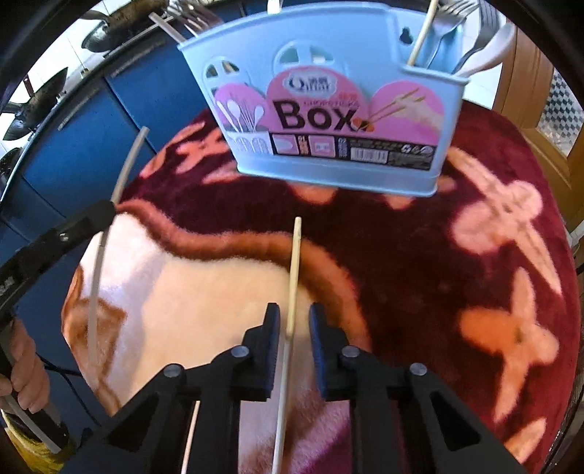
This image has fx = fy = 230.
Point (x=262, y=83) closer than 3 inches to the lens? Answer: Nope.
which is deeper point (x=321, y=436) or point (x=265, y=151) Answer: Point (x=265, y=151), by depth.
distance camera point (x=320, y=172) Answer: The camera is 6.7 inches from point (x=320, y=172).
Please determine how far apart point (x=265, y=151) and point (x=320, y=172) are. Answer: 1.9 inches
